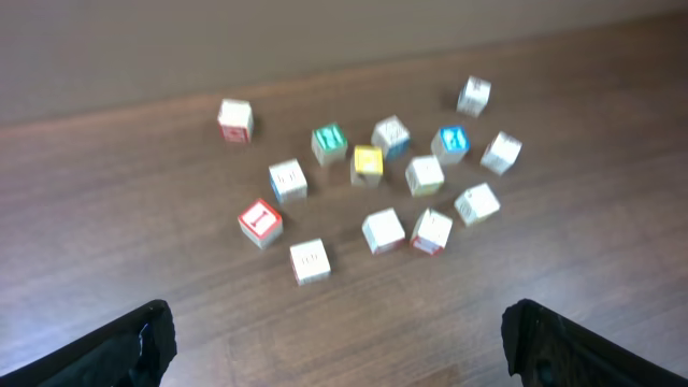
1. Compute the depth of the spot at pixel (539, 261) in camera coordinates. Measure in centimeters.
I'd estimate 38.1 cm.
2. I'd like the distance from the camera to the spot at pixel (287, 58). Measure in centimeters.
About 43.0 cm from the camera.
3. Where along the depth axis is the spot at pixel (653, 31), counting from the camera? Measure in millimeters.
616 mm from the camera.
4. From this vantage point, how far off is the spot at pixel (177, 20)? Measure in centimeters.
I'd estimate 34.0 cm.
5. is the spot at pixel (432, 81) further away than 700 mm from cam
no
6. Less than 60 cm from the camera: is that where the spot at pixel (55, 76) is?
yes
